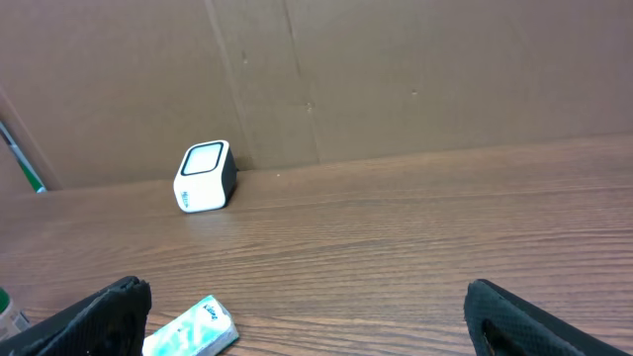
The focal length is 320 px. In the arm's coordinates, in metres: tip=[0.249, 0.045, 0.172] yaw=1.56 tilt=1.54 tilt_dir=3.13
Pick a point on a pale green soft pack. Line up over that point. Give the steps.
Pale green soft pack: at (201, 331)
Spot straight below the gripper: below the image
Gap right in the image ~ -0.137 m
Gap up in the image ~ 0.130 m
Image right, in the arm's axes = (cos(yaw), sin(yaw)) = (cos(1.56), sin(1.56)) = (0.011, 1.000)
Image up, in the arm's axes = (-sin(yaw), cos(yaw)) = (-1.000, 0.011)
Move = gap right * image right + gap up * image up = -0.137 * (0.011, 1.000) + 0.130 * (-1.000, 0.011) = (-0.132, -0.136) m
New position = tip + move = (0.249, 0.045) + (-0.132, -0.136) = (0.117, -0.091) m
Length of the move = sqrt((-0.132)**2 + (-0.136)**2) = 0.190 m
Already lined up (within 0.02 m)? 0.190 >= 0.02, so no
